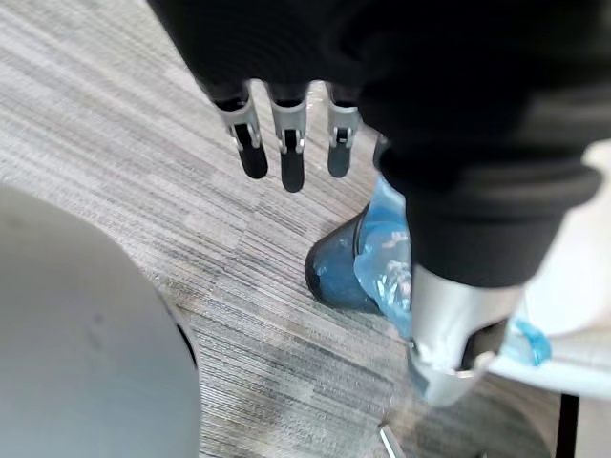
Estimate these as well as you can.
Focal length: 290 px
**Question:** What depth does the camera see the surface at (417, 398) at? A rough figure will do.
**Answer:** It's about 68 cm away.

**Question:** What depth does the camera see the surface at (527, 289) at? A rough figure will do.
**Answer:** It's about 46 cm away.

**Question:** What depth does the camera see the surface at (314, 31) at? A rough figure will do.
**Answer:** It's about 5 cm away.

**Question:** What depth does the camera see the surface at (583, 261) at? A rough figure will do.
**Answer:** It's about 43 cm away.

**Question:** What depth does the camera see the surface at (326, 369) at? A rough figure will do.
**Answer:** It's about 60 cm away.

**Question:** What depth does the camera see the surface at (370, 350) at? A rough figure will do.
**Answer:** It's about 66 cm away.

